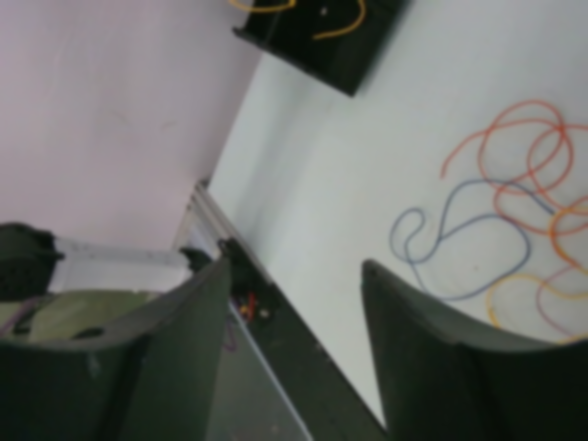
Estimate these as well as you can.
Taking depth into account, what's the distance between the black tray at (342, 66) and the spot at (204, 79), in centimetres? Looks like 33.4 cm.
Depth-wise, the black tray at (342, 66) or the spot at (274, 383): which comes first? The black tray at (342, 66) is closest.
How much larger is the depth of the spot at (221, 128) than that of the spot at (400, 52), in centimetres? The gap is 33.5 cm.
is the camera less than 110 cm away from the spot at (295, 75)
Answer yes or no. Yes
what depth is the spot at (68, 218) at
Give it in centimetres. 76.0 cm, roughly.
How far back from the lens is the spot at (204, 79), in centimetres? I'd say 74.3 cm.
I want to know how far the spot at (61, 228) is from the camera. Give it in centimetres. The spot at (61, 228) sits about 76.3 cm away.
